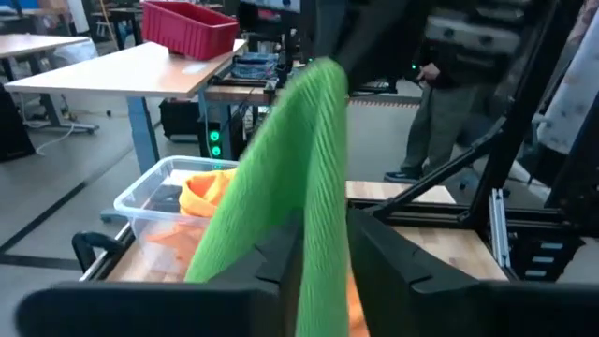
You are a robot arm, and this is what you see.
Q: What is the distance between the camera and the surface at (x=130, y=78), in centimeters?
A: It's about 145cm away.
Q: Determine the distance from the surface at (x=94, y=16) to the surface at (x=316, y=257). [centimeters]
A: Somewhere around 641cm.
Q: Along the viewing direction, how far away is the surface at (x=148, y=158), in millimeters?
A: Looks like 1709mm.
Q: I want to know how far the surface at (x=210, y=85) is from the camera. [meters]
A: Its depth is about 1.71m.
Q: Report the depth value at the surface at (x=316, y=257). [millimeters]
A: It's 99mm away.
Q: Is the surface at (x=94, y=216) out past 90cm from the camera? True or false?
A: true
